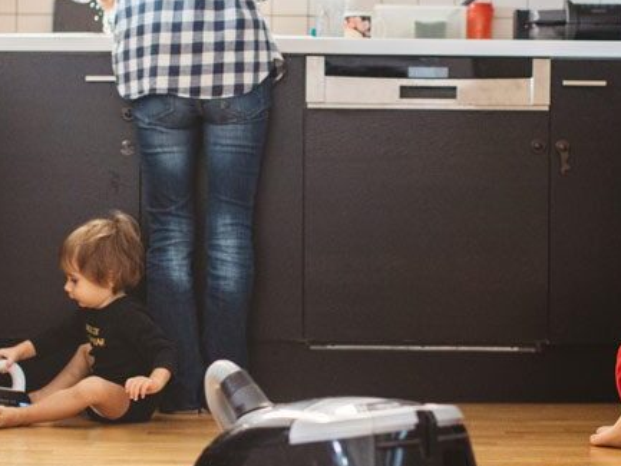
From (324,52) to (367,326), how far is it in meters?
0.65

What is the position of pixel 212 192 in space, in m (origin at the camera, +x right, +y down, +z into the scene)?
(-0.22, -0.09, 3.10)

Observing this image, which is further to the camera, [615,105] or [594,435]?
[615,105]

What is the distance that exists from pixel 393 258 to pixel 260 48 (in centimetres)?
60

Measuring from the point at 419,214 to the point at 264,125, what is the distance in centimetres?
43

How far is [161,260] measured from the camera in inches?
122

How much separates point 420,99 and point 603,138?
0.44 meters

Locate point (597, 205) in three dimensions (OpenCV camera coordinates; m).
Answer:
(0.68, -0.06, 3.21)

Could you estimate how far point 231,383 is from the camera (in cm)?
156

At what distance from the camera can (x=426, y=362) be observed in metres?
3.24

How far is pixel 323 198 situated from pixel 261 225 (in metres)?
0.16

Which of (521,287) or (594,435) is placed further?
(521,287)

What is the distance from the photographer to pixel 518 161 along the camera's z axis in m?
3.21

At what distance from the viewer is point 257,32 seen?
3030mm

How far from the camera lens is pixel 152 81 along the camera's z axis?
3.02m

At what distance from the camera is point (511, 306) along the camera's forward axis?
3217 millimetres

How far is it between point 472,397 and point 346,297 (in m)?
0.39

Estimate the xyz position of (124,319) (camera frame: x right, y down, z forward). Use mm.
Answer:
(-404, 187, 2942)

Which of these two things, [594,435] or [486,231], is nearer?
[594,435]

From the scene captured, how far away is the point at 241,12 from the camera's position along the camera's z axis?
118 inches

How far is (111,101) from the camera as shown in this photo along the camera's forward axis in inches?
126
